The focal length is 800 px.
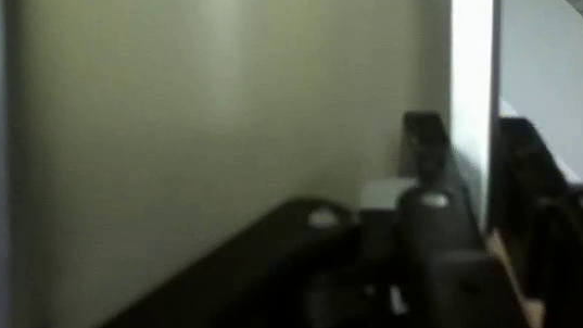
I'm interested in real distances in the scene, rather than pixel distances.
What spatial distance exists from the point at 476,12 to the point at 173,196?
68mm

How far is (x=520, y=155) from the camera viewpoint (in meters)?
0.15

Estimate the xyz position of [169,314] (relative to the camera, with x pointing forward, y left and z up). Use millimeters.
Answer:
(100, 15, -18)

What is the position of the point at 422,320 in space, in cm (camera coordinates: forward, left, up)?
(9.6, -1.6, -1.8)

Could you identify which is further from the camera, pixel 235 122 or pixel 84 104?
pixel 235 122

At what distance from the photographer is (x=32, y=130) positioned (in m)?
0.11

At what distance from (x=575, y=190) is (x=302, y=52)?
0.06m

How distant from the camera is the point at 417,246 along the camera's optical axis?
0.11m

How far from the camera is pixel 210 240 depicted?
0.456ft

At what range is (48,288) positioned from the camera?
0.11 m

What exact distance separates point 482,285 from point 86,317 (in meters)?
0.06

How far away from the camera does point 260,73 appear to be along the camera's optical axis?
149 millimetres

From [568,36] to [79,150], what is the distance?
0.87m

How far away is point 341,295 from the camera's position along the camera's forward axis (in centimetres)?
12.3

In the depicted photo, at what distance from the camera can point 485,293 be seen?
9.7 cm

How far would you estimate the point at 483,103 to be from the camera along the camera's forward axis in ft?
0.50

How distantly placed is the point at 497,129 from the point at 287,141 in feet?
0.14

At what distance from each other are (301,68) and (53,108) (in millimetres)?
61

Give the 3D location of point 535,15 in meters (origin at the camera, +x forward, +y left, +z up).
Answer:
(0.845, -0.264, 0.160)

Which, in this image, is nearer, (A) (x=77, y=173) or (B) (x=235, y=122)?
(A) (x=77, y=173)
